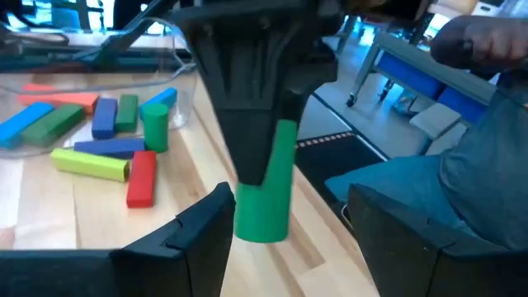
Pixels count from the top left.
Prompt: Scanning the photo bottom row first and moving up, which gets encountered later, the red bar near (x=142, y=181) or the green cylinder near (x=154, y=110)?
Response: the green cylinder

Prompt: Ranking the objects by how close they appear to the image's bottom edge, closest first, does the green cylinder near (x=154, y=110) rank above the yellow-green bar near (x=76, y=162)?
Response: no

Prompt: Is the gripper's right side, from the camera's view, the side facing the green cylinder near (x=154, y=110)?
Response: no

